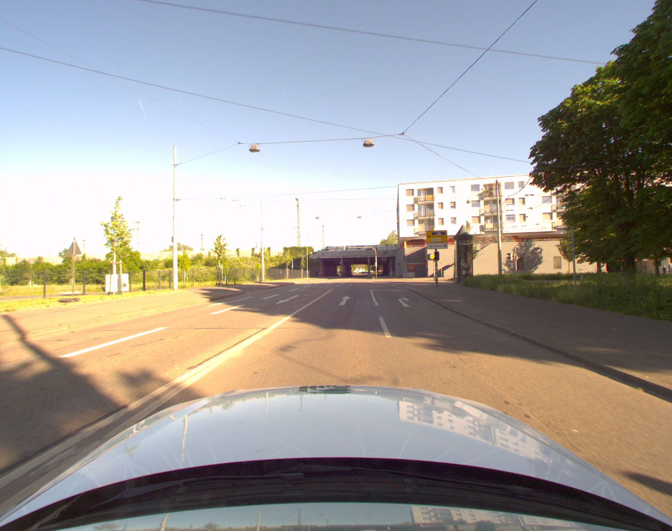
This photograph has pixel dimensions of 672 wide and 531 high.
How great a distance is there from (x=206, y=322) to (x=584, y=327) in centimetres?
1000

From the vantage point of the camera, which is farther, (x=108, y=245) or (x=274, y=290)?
(x=274, y=290)

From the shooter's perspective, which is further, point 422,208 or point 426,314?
point 422,208

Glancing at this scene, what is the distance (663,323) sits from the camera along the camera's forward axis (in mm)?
8022

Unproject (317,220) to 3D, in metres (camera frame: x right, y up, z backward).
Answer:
(-2.50, 5.83, -41.61)

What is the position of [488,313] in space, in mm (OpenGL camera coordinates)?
(4920, -1522, -10573)

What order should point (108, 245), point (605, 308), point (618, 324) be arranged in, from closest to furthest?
point (618, 324)
point (605, 308)
point (108, 245)

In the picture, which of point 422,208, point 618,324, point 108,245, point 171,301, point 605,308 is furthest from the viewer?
point 422,208

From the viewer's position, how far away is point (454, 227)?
5808 centimetres

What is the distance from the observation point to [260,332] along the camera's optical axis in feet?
25.0

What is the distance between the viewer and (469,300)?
14.8 m

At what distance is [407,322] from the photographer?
923 centimetres

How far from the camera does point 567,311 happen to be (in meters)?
10.4

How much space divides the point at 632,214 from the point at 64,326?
2457 centimetres

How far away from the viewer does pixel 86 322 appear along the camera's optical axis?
968 centimetres

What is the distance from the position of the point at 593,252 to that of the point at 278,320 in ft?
66.2

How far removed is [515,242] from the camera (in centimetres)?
5359

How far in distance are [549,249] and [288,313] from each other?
55345 millimetres

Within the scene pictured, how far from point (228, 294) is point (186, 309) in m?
7.19

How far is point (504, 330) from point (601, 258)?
15.3 meters

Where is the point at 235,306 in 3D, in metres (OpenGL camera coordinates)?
(-4.54, -1.82, -14.05)

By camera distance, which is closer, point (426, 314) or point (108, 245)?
point (426, 314)

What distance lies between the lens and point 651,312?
9074mm
